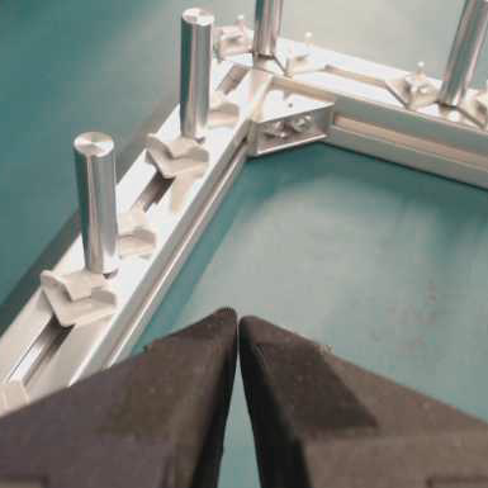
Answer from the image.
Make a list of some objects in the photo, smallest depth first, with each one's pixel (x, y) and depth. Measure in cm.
- silver metal rod: [93, 151]; 22.8 cm
- silver metal rod: [197, 24]; 28.1 cm
- metal angle bracket: [285, 119]; 34.6 cm
- metal angle bracket: [416, 91]; 35.3 cm
- metal angle bracket: [294, 58]; 36.5 cm
- silver metal rod: [271, 34]; 36.7 cm
- metal angle bracket: [235, 39]; 37.6 cm

